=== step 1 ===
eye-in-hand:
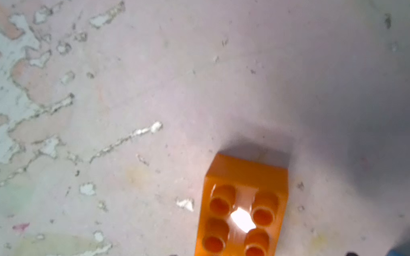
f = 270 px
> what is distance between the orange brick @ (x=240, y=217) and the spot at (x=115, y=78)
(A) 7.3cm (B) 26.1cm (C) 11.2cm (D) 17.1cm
A
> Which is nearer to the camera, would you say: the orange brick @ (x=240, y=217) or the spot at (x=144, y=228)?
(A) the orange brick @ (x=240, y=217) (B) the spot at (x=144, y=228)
A
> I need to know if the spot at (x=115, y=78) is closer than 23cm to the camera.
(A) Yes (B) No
A
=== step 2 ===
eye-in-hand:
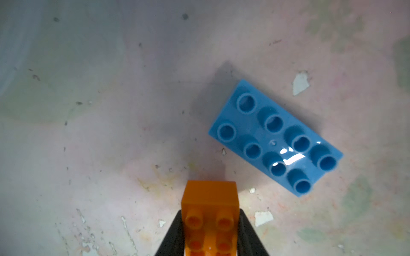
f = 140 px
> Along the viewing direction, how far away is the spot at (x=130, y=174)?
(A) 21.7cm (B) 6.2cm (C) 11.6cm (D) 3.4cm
C
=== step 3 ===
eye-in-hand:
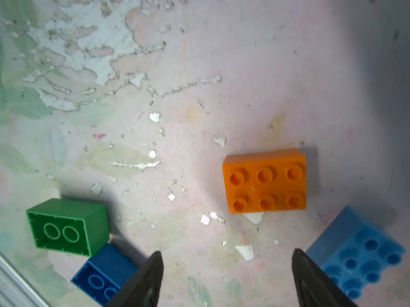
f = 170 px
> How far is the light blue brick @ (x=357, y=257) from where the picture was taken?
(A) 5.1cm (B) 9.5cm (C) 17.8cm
B
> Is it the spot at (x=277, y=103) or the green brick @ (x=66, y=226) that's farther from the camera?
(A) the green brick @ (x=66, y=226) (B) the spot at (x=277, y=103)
A
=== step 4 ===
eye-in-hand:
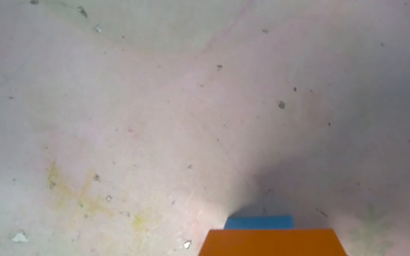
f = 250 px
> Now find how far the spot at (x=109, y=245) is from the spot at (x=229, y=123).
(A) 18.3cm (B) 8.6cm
B
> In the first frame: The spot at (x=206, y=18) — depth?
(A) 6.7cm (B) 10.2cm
B
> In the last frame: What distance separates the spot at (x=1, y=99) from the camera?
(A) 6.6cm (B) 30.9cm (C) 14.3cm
C
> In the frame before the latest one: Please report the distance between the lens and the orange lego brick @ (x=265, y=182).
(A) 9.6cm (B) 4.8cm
A
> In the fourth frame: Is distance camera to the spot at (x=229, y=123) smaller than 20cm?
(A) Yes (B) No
A
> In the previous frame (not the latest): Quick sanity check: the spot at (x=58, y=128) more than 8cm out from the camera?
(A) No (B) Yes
B
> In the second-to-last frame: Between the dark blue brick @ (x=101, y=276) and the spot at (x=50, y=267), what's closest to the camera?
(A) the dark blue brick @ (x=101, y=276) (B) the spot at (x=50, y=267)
A
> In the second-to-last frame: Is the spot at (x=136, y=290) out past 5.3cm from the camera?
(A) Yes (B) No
A
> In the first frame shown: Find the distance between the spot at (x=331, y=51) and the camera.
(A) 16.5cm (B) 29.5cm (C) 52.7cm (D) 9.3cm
D
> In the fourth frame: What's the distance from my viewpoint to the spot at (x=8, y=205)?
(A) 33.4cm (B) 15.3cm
B
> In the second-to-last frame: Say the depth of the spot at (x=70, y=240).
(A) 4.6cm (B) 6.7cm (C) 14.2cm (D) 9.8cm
C
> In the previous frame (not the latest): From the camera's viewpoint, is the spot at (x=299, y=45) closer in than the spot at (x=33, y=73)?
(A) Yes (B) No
A
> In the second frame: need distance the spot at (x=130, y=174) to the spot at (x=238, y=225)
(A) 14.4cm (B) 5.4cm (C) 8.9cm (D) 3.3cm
C
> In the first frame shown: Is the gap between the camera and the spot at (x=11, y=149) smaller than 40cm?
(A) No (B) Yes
B
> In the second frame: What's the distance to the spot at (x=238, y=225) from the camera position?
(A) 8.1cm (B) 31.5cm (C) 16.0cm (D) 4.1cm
A
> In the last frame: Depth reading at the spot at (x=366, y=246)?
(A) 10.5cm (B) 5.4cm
A
